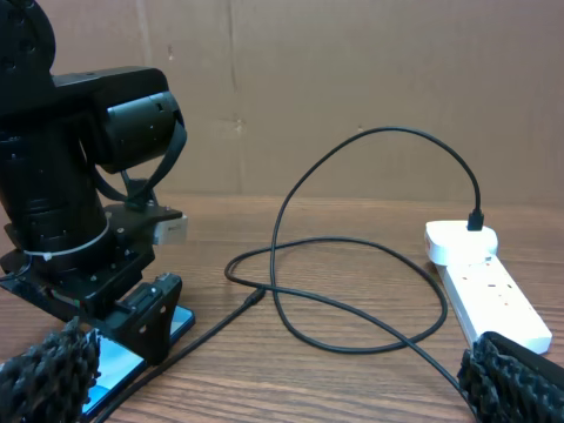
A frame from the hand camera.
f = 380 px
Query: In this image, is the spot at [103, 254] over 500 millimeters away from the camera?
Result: no
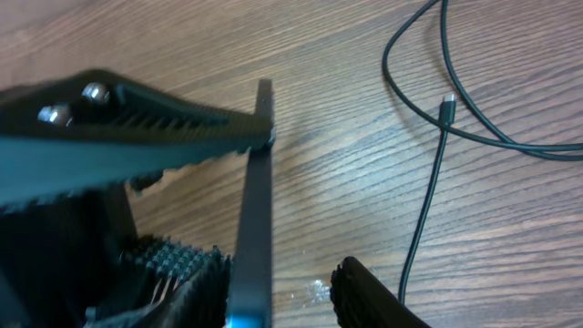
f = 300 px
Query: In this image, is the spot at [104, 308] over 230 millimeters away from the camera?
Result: no
